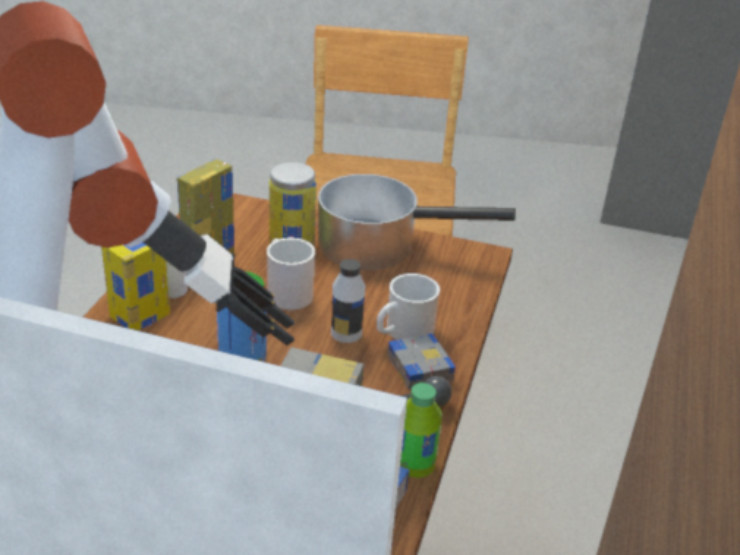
how far is it the surface at (75, 434) to the jar at pixel (292, 202)
A: 40 cm
B: 159 cm
C: 80 cm
D: 315 cm
Answer: C: 80 cm
For this image, determine the depth of the jar at pixel (292, 202).
A: 156 cm
B: 104 cm
C: 352 cm
D: 235 cm
Answer: A: 156 cm
camera to the surface at (409, 280) distance pls
A: 147 cm
B: 377 cm
C: 236 cm
D: 92 cm
Answer: A: 147 cm
Say how far the surface at (378, 205) is from the bottle at pixel (348, 302).
A: 36 cm
B: 69 cm
Answer: A: 36 cm
If I'm looking through this camera, how far away is the box at pixel (419, 359)?
A: 1078 cm
B: 543 cm
C: 274 cm
D: 138 cm
Answer: D: 138 cm
Quick one: depth of the bottle at pixel (348, 302)?
A: 501 cm
B: 214 cm
C: 328 cm
D: 140 cm
Answer: D: 140 cm
